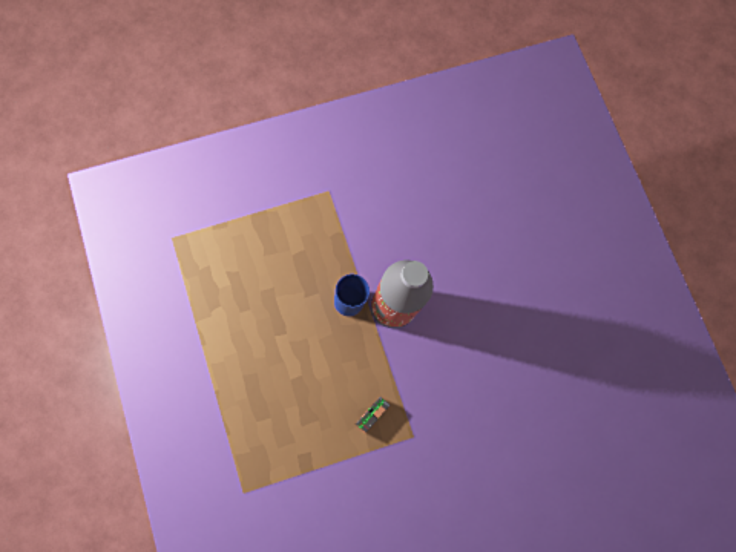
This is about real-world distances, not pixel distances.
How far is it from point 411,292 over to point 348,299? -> 17.7 centimeters.
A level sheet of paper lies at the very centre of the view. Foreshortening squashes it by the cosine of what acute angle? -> 15 degrees.
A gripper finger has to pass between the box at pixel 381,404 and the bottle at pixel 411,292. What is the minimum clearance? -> 10.0 centimeters.
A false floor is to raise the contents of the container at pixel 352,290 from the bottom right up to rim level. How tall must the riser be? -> 7.1 centimeters.
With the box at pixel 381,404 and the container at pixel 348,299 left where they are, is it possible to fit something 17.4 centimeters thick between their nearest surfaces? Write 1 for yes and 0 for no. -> 0
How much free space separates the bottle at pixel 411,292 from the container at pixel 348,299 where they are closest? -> 1.0 centimeters.
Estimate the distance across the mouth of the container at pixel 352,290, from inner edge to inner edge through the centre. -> 4.4 centimeters.
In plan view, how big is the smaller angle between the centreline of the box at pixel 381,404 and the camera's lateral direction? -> 49 degrees.
